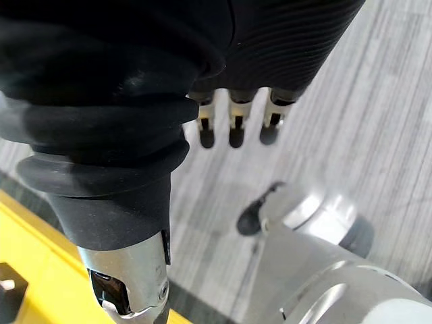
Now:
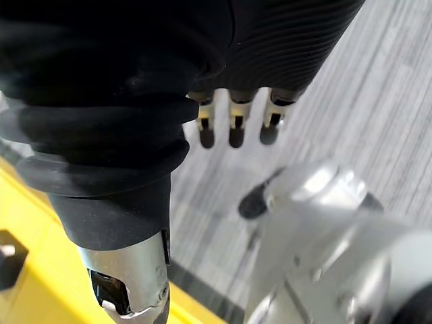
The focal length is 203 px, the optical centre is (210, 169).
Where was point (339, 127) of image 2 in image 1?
[330, 139]
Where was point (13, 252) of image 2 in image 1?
[12, 286]
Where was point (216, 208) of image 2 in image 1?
[214, 226]
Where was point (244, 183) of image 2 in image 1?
[240, 199]
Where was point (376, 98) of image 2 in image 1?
[363, 108]
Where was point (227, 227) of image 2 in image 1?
[226, 246]
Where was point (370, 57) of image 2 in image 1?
[355, 69]
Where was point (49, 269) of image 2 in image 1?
[49, 301]
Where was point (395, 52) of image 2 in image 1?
[379, 63]
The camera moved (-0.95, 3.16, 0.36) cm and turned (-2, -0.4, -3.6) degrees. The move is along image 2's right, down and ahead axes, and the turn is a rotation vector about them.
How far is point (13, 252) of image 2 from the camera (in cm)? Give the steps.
Same point in image 1: (12, 286)
Lens distortion: too large to triangulate
Depth by eye: about 47.7 cm
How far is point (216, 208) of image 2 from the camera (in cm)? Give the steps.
Same point in image 1: (214, 226)
Lens distortion: small
Without the rotation = (214, 226) rotated by (2, 0.4, 3.6) degrees = (212, 219)
Disparity in y = 219 - 208 = 11 px
Pixels from centre = 219 - 169 = 50 px
Depth = (focal length * move down - pixels from centre * move ahead) / disparity = (203 * 3.16 - 50 * 0.36) / 11 = (641.48 - 18) / 11 = 623.48 / 11 = 56.7 cm
